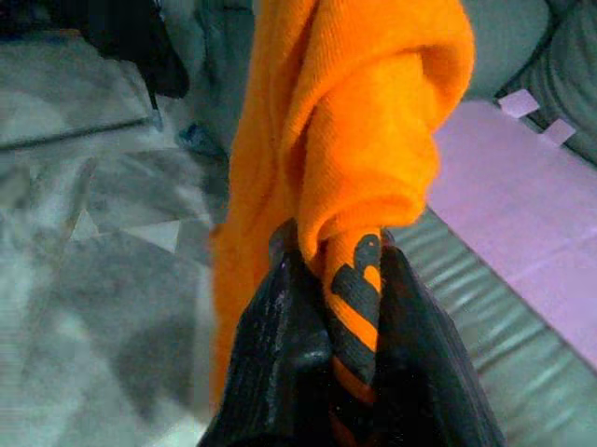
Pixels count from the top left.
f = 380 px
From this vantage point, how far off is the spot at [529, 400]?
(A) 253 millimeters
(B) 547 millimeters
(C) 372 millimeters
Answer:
C
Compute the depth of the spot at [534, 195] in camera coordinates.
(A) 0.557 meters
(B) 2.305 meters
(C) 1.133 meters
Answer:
A
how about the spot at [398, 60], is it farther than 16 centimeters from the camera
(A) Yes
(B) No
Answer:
B
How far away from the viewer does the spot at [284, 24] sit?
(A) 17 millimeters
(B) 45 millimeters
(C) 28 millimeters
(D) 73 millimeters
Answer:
D
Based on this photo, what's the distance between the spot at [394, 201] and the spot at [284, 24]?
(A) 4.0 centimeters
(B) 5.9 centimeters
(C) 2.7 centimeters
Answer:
A
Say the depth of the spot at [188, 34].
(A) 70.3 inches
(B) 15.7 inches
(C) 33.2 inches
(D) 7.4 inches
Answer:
C
